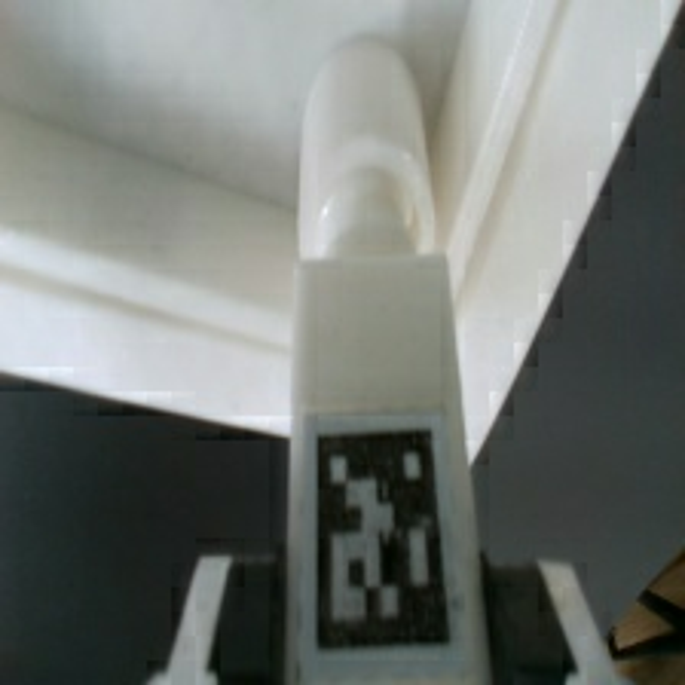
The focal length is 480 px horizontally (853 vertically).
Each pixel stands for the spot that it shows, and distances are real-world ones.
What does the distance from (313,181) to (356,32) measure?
28 mm

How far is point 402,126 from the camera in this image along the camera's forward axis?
0.351 feet

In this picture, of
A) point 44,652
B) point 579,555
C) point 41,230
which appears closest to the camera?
point 41,230

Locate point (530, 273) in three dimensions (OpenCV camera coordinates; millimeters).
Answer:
(46, -9, 122)

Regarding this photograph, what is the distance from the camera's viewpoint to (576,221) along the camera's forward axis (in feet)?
0.376

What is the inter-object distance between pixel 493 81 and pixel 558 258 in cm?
3.4

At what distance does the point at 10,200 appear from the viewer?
0.116m

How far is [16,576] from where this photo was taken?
235 millimetres

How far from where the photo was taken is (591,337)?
174mm

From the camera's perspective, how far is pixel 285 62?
0.124 meters

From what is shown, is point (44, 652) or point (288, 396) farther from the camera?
point (44, 652)

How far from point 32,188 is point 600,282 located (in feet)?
0.554

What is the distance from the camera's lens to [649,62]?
9.9 cm

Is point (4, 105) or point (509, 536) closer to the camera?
point (4, 105)

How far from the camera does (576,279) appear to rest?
6.37 inches

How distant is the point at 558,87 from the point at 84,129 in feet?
0.387

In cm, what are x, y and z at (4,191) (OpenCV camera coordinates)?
(-8.3, -2.0, 11.7)

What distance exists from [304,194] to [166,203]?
41mm

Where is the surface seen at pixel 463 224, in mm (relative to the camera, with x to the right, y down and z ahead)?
(27, -15, 115)

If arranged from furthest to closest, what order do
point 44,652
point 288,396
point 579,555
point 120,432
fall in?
point 44,652 → point 579,555 → point 120,432 → point 288,396

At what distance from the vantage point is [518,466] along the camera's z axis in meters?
0.206

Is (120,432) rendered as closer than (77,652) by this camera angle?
Yes

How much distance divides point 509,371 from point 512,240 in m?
0.028
